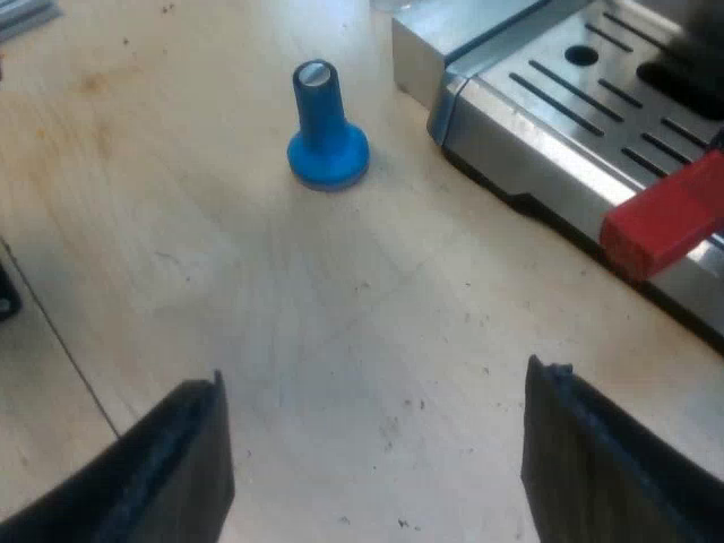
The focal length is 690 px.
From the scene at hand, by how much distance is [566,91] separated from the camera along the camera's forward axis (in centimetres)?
38.3

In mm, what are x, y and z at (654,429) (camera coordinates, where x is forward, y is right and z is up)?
(325, 132, -68)

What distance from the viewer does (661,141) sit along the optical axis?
1.166 ft

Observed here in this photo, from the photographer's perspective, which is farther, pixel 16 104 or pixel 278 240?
pixel 16 104

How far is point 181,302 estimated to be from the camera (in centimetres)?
38.7

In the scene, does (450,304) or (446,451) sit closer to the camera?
(446,451)

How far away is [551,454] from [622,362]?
10.05 inches

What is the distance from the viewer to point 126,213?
1.411 ft

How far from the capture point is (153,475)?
8.4 centimetres

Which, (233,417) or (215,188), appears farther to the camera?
(215,188)

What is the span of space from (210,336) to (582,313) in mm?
197

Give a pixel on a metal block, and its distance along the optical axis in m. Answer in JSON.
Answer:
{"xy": [453, 44], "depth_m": 0.420}

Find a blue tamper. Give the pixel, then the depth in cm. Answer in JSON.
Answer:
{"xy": [326, 131], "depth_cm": 39.8}

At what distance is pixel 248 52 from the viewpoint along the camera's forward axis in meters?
0.513

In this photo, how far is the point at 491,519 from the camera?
0.306m

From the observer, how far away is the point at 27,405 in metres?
0.358

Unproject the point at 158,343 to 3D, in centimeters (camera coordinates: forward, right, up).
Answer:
(37.2, -11.4, -3.2)

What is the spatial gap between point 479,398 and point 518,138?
13.9cm

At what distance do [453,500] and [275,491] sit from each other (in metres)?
0.081
